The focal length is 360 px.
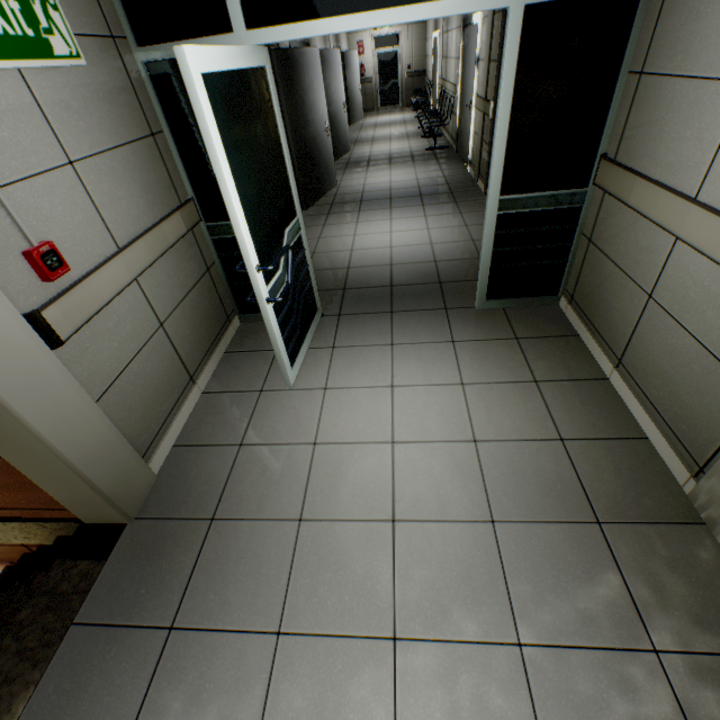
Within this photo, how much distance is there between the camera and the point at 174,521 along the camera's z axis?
201 centimetres

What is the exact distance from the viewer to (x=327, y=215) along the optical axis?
574 centimetres

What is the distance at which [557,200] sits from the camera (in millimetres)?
2660

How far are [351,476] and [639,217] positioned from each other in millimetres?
2272

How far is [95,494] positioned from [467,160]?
754cm

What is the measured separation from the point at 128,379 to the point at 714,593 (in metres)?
3.02

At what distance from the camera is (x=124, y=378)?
206cm

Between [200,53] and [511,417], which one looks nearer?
[200,53]

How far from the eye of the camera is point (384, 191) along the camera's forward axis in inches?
252

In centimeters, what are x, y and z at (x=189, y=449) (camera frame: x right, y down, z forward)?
(-113, 60, 240)

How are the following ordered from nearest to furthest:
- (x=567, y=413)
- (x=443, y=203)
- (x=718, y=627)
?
(x=718, y=627) → (x=567, y=413) → (x=443, y=203)

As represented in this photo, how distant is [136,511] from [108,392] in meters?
0.71

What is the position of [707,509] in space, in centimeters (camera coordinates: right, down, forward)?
(164, 70, 170)

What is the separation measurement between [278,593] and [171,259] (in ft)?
7.25

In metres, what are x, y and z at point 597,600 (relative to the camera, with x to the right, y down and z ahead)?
(1.01, 1.02, 1.53)

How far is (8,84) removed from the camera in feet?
4.95

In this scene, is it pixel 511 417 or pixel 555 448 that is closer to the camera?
pixel 555 448

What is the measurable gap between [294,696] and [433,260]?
3.83 meters

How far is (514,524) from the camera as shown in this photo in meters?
1.80

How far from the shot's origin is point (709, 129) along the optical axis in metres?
1.62

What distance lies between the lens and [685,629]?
4.67 feet

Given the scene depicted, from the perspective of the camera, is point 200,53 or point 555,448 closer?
point 200,53

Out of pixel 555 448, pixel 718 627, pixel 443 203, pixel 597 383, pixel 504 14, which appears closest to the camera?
pixel 718 627
